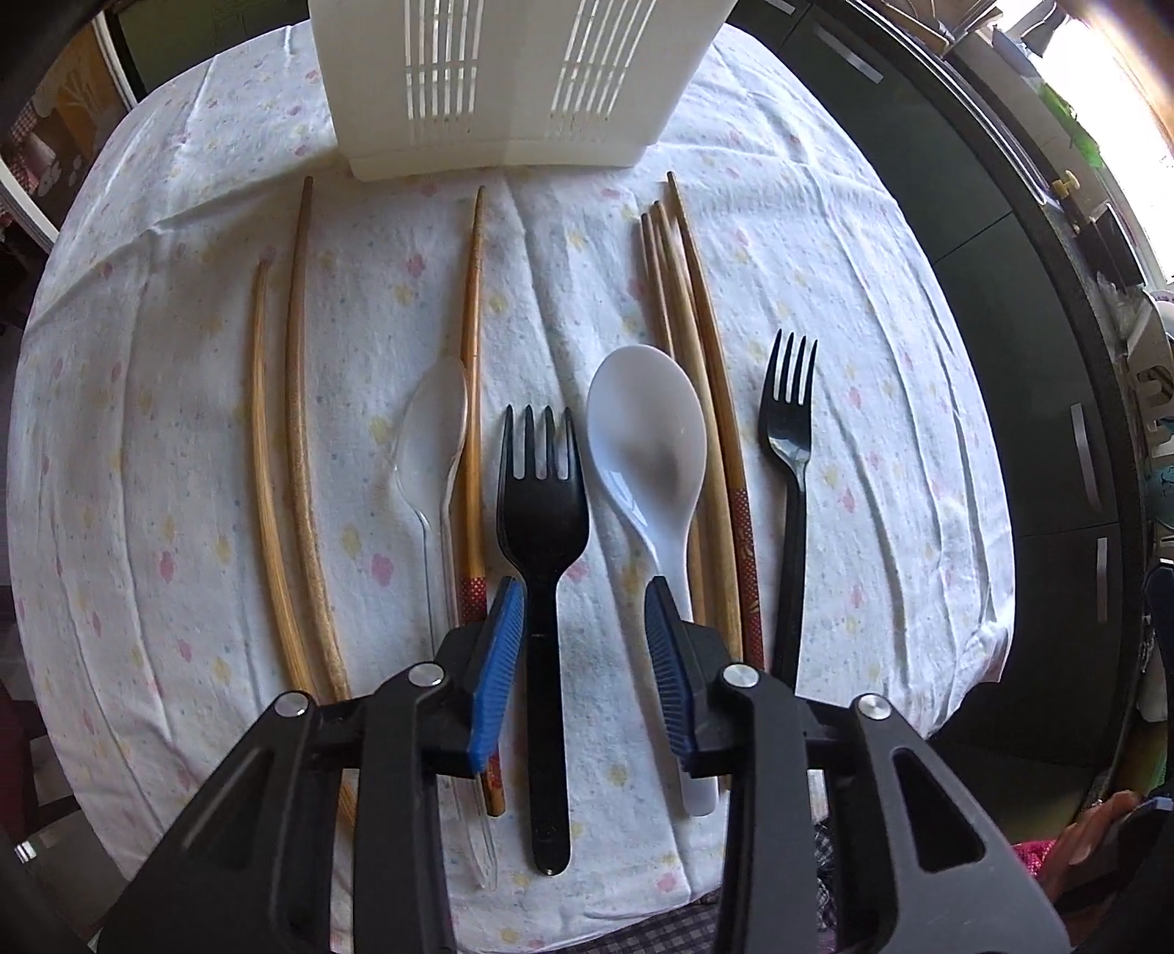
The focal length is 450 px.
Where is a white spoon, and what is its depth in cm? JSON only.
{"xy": [646, 425], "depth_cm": 14.4}
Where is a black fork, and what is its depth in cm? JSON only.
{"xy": [544, 525], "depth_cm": 13.1}
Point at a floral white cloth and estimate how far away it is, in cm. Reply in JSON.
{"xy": [899, 435], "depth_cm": 18.4}
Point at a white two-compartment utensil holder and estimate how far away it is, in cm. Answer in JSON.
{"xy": [593, 114], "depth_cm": 13.4}
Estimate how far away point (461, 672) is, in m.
0.078
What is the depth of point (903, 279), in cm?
21.1
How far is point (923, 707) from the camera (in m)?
0.163
